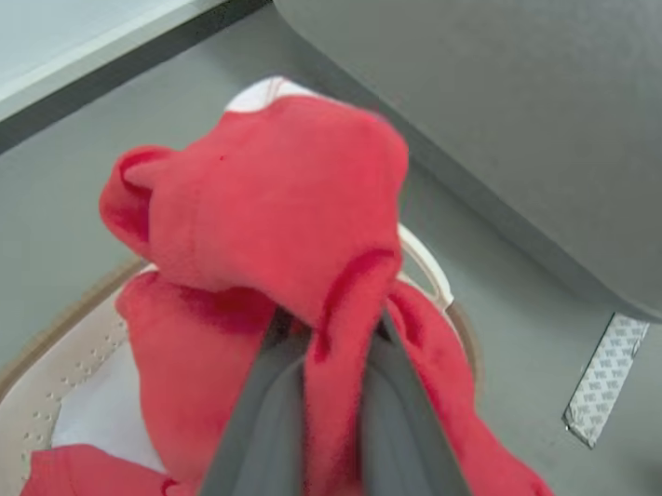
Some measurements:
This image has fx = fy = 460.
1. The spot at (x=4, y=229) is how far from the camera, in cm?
43.1 cm
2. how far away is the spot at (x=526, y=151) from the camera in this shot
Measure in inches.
14.9 in
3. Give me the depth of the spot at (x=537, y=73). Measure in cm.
33.2 cm
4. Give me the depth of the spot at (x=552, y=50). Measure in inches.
12.5 in
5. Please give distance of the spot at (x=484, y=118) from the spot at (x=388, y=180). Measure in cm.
33.1 cm
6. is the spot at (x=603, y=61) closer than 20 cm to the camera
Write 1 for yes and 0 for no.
0
